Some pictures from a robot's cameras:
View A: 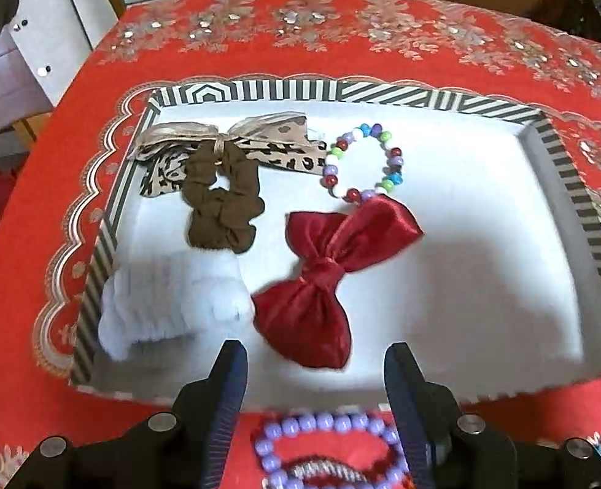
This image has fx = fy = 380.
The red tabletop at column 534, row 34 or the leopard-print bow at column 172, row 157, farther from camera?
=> red tabletop
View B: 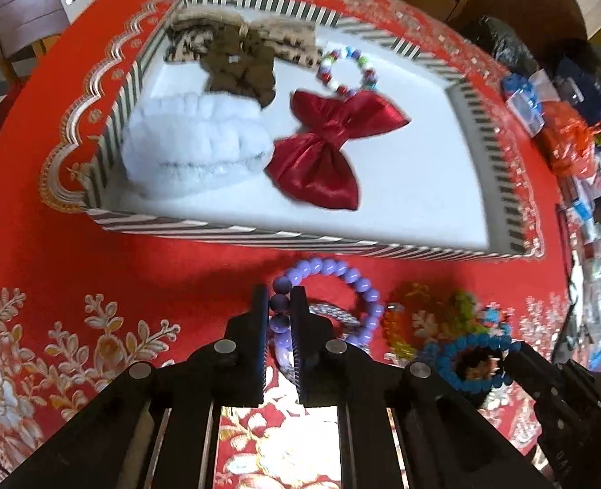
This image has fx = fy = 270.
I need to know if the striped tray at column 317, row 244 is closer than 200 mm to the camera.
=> Yes.
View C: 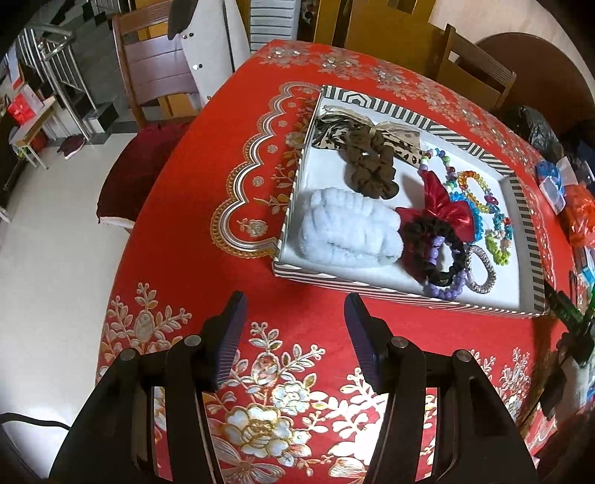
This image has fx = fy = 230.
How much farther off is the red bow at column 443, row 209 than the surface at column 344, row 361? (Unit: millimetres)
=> 32
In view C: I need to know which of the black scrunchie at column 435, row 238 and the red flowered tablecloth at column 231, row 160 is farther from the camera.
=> red flowered tablecloth
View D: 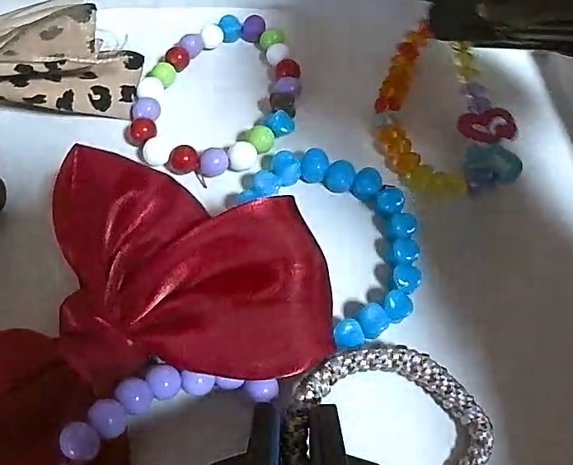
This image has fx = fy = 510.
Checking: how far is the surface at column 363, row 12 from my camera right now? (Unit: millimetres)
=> 205
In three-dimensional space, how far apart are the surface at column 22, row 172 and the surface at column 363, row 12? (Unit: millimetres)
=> 150
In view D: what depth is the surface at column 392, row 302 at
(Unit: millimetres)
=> 144
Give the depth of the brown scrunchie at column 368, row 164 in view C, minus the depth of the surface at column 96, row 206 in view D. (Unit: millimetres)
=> 73
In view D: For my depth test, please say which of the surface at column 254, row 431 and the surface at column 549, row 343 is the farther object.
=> surface at column 549, row 343
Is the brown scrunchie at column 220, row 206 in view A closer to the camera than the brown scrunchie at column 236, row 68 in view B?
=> No.
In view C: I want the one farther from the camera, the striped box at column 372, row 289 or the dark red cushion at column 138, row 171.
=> dark red cushion
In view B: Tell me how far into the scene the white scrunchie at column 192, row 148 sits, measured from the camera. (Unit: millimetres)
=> 117
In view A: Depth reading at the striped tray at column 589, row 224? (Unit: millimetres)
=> 217
